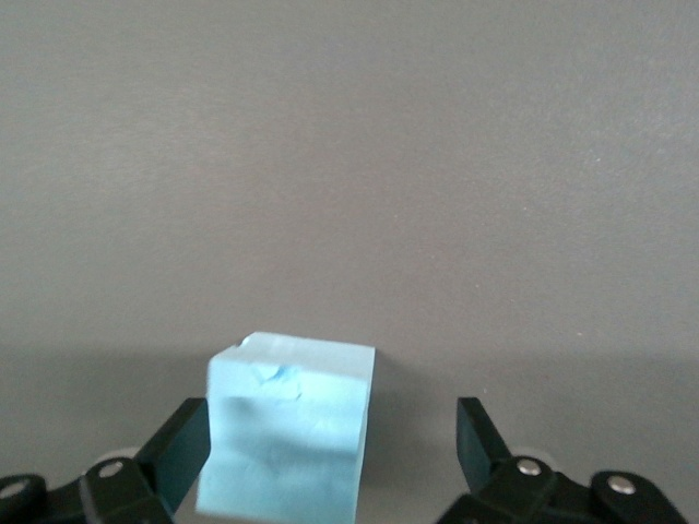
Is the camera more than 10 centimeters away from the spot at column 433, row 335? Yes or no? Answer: yes
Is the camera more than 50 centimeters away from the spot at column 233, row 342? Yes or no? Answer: no
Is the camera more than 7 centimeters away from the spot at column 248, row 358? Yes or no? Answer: yes
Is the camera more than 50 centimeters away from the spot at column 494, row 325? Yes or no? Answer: no
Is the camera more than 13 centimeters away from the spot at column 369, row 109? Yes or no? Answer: yes
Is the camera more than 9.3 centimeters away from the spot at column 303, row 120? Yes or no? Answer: yes
